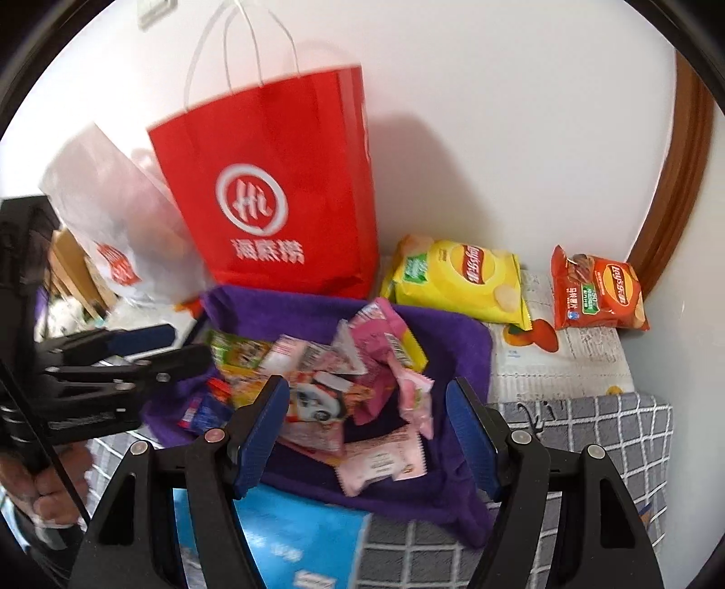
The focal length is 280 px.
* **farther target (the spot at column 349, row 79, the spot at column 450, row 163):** the spot at column 450, row 163
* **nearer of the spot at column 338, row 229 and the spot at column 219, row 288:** the spot at column 338, row 229
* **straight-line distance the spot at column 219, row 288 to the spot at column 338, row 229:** 7.7 inches
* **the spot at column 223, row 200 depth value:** 10.1 inches
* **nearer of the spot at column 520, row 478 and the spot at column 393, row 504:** the spot at column 520, row 478
